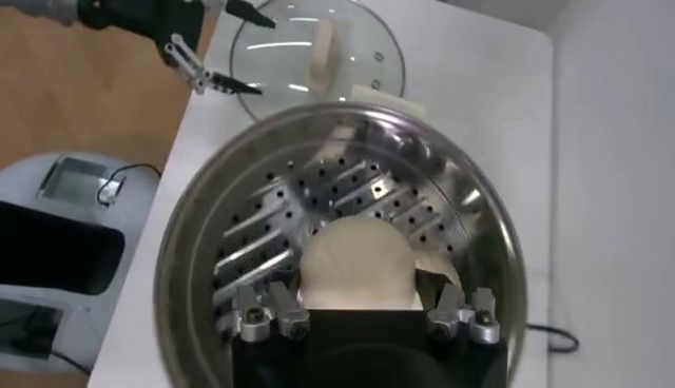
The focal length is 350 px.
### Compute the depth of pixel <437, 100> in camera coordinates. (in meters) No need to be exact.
0.57

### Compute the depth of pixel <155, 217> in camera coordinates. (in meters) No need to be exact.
0.47

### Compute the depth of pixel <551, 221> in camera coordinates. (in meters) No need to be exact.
0.55

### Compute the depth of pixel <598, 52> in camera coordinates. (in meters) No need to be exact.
0.54

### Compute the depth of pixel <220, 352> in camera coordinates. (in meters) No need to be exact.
0.30

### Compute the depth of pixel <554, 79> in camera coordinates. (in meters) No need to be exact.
0.62

